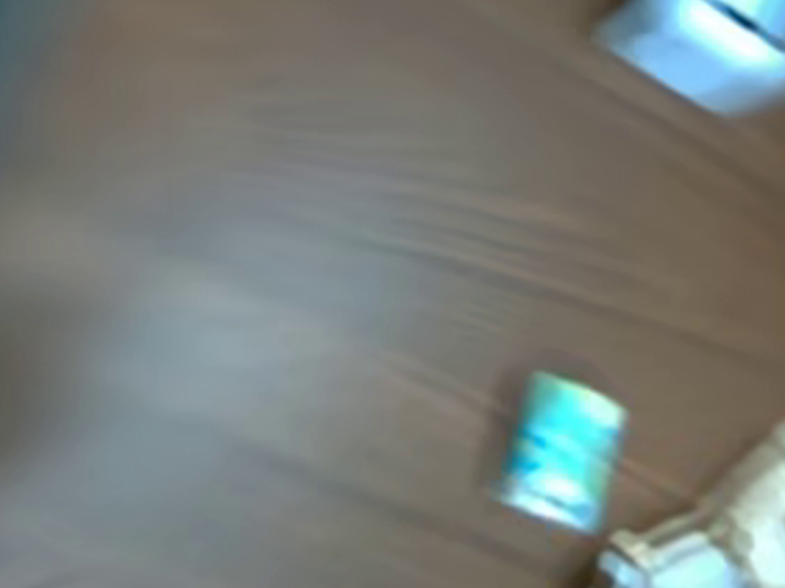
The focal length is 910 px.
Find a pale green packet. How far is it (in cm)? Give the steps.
Location: (569, 433)
Opposite edges: (545, 516), (582, 385)
Size in the image = √((582 - 545)² + (516 - 385)²) = 136 px
Physical size ≈ 7.5 cm
Distance from the camera = focal length · physical size / size in the image = 910 · 7.5 / 136 = 50.2 cm
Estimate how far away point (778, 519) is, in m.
0.553
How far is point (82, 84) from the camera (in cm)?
45.6
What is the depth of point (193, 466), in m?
0.455
